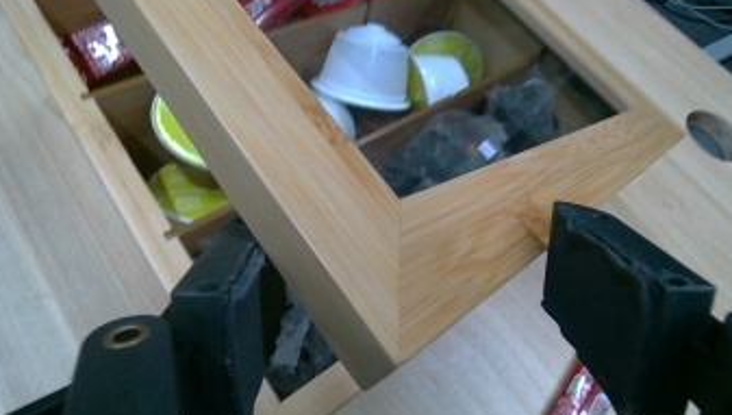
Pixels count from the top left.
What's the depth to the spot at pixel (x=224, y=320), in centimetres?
6.7
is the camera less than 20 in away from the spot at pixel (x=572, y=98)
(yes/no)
yes
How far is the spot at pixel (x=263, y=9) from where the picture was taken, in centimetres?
23.7
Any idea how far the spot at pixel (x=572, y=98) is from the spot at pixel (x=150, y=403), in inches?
9.8
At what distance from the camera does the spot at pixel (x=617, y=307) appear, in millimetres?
75
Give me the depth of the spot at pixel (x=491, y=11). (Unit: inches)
10.4
